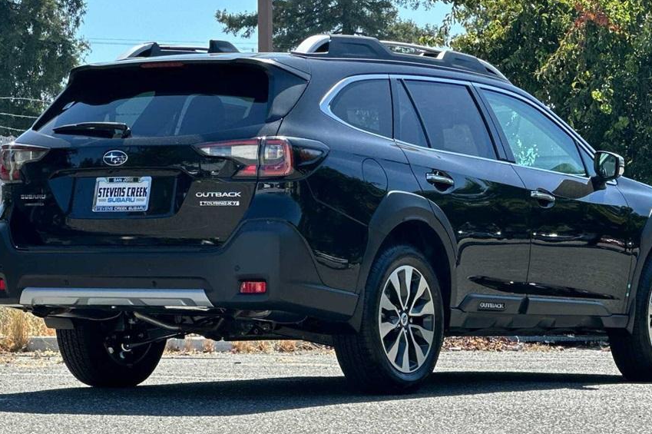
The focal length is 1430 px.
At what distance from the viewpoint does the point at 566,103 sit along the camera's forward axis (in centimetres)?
2239

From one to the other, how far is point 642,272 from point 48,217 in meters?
4.14

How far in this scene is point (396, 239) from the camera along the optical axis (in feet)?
26.1

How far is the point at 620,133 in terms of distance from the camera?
21790 millimetres

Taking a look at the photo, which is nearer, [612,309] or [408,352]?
[408,352]

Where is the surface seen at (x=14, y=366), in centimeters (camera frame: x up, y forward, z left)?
(-112, 1076, 233)

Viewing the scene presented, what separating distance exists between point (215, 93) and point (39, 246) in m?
1.25

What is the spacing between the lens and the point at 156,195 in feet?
24.2

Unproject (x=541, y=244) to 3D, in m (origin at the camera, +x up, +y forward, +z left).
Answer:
(-0.17, 8.87, -1.33)

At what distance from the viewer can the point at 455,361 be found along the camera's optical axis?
40.3ft

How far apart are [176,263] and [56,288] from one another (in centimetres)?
75

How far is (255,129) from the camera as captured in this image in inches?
287

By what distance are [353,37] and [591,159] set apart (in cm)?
221

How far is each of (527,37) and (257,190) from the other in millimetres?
17915

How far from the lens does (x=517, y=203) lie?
28.6 feet

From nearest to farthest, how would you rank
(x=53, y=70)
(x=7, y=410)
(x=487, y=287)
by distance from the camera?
(x=7, y=410)
(x=487, y=287)
(x=53, y=70)

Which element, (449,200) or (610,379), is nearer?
(449,200)

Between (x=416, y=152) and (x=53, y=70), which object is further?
(x=53, y=70)

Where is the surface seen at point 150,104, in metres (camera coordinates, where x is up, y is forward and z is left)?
(0.61, 7.81, 0.96)

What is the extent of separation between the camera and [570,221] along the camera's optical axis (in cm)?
911

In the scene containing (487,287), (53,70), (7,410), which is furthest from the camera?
(53,70)

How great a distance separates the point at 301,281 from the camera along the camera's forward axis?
723 cm

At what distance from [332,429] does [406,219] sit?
67.4 inches
